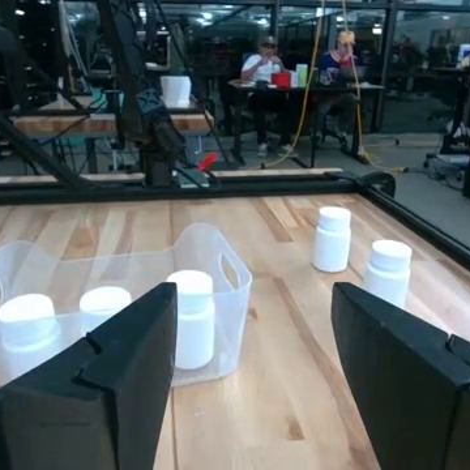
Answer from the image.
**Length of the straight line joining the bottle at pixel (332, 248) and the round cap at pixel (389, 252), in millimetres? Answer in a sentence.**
The real-world distance between the bottle at pixel (332, 248) and the round cap at pixel (389, 252) is approximately 107 mm.

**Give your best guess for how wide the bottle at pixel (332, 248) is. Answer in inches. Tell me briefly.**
Edge to edge, the bottle at pixel (332, 248) spans 1.6 in.

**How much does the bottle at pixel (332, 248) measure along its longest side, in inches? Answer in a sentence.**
In real life, the bottle at pixel (332, 248) is about 3.1 in long.

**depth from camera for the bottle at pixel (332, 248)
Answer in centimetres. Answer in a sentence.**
Seen from the camera, the bottle at pixel (332, 248) lies at a depth of 49.8 cm.

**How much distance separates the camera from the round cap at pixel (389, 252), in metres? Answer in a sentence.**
The depth of the round cap at pixel (389, 252) is 0.394 m.

